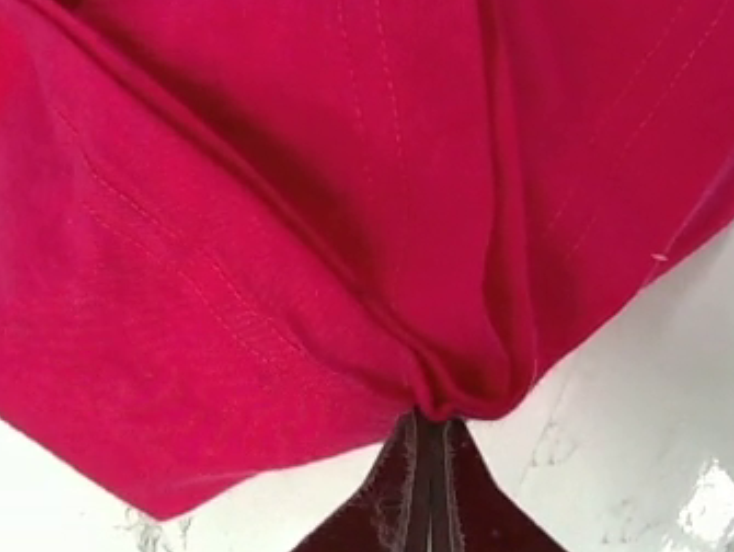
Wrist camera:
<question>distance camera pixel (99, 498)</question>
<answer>Its depth is about 259 mm.</answer>
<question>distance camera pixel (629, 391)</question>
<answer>Its depth is about 188 mm.</answer>
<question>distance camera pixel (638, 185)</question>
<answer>Its depth is about 148 mm.</answer>
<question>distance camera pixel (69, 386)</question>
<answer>Its depth is about 170 mm.</answer>
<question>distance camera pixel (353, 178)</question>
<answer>Its depth is about 144 mm.</answer>
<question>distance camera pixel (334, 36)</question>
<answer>Its depth is about 139 mm.</answer>
